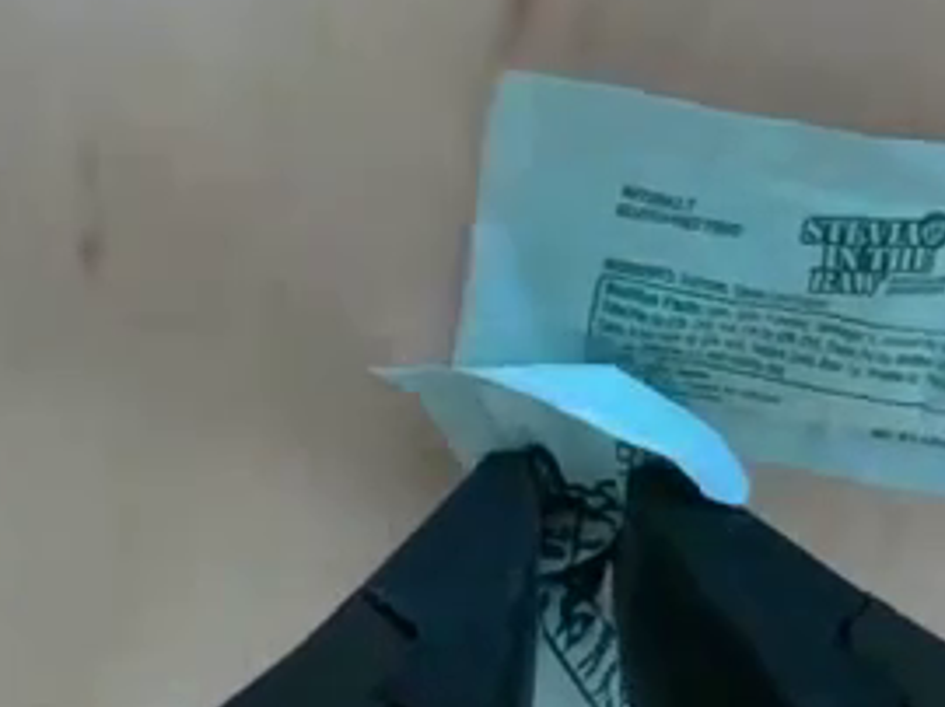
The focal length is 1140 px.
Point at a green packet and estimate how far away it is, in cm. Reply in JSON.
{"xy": [883, 295], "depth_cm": 9.9}
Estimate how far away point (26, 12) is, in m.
0.097
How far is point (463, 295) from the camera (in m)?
0.103
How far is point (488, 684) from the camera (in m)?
0.063
